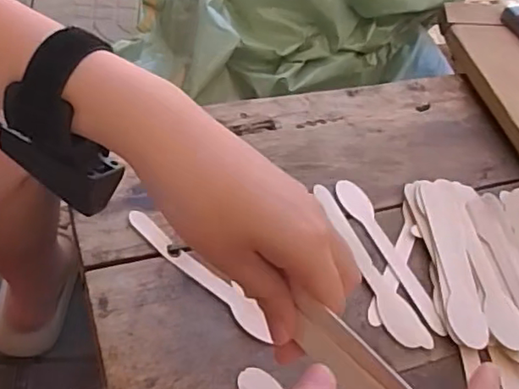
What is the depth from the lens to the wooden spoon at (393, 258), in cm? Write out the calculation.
Opposite edges: (337, 182), (447, 334)
Actual size across the view: about 15.9 cm
Apparent size = sqrt((447 - 337)^2 + (334 - 182)^2) = 188 px
Focal length: about 570 px
Distance = focal length * actual size / apparent size = 570 * 15.9 / 188 = 48.2 cm
